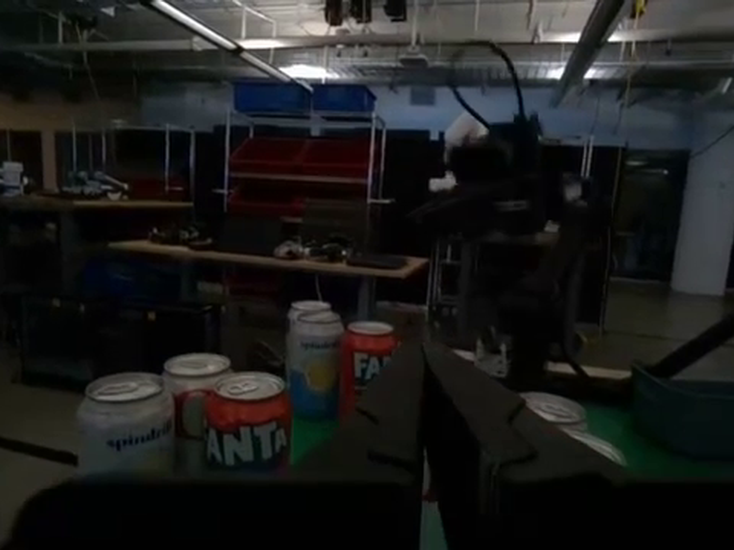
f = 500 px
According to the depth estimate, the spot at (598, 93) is 14.8 feet from the camera.
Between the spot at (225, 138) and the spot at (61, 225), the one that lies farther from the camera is the spot at (225, 138).
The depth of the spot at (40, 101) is 15.1 feet.
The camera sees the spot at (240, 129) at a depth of 13.8 feet.
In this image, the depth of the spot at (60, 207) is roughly 10.7 feet.
